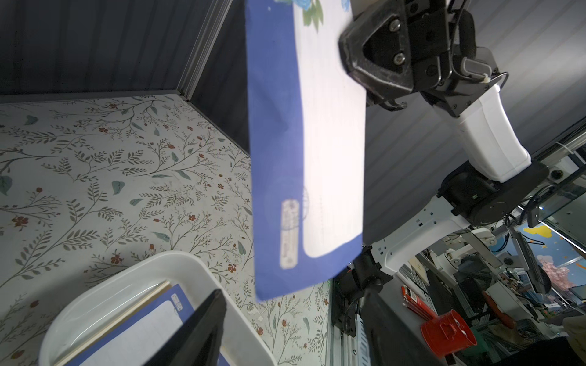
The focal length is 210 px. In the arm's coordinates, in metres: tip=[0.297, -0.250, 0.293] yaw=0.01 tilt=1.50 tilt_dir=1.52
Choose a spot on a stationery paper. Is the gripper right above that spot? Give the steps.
Stationery paper: pixel (306, 99)
Going straight down, the gripper lands at: (292, 298)
Error right in the image: about -0.040 m, ignoring height (the point only appears right of the landing spot because of the viewpoint)
Error up in the image: about 0.033 m
Image right, in the arm's axes = (cos(yaw), sin(yaw)) = (cos(0.01), sin(0.01)) = (1.000, 0.010)
Image up, in the arm's axes = (-sin(yaw), cos(yaw)) = (-0.010, 1.000)
Move = error right * image right + error up * image up = -0.040 * (1.000, 0.010) + 0.033 * (-0.010, 1.000) = (-0.040, 0.033) m
Goal = tip + move = (0.297, -0.250) + (-0.040, 0.033) = (0.257, -0.217) m
Distance to move = sqrt((-0.040)^2 + 0.033^2) = 0.052 m
Lined up (within 0.02 m)? 0.052 >= 0.02, so no
